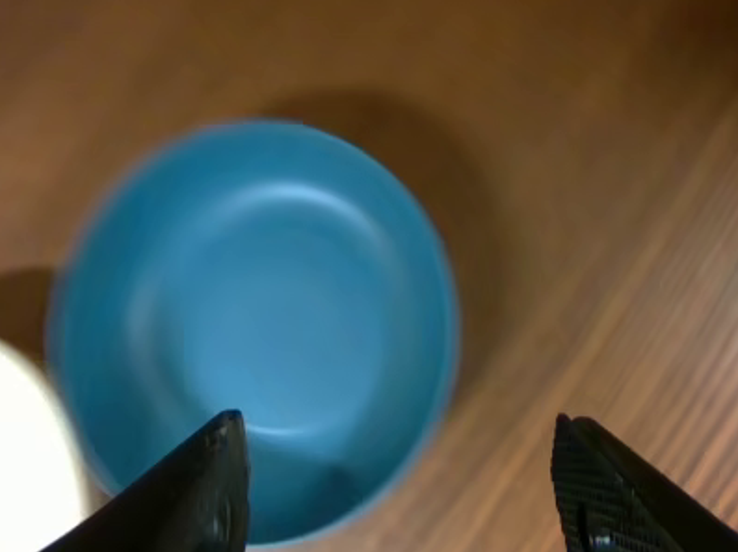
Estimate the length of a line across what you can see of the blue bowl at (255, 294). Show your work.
True size ≈ 20.5 cm
Edges: (70, 259), (449, 397)
Size in pixels = √((449 - 70)² + (397 - 259)²) = 403 px
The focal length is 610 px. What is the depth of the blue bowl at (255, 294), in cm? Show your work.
Distance from the camera = focal length · true size / size in pixels = 610 · 20.5 / 403 = 31.0 cm
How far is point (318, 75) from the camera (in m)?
0.359
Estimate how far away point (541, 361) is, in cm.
31.1
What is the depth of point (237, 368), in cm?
33.4
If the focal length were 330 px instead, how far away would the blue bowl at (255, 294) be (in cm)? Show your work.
Distance from the camera = focal length · true size / size in pixels = 330 · 20.5 / 403 = 16.8 cm
